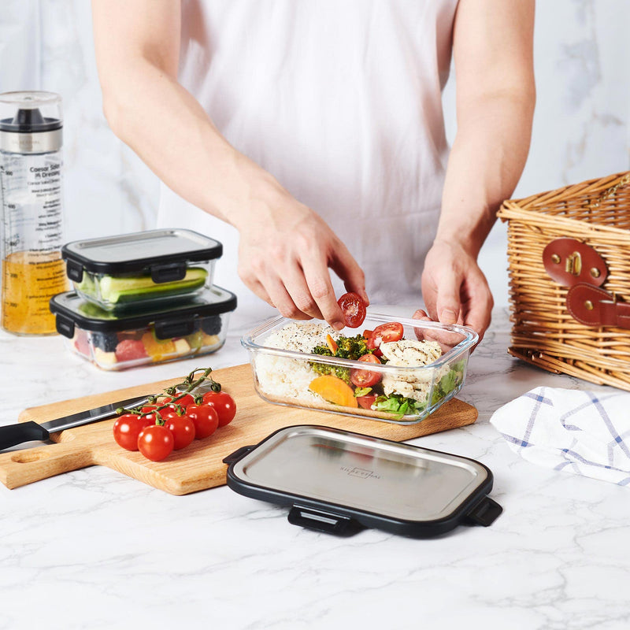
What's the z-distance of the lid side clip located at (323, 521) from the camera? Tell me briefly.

Depth: 3.4 feet.

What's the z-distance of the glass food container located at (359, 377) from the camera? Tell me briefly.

Depth: 3.9 feet.

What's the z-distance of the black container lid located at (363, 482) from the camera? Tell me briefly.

Depth: 3.5 feet.

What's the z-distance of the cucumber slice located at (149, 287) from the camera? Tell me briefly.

Depth: 4.4 feet.

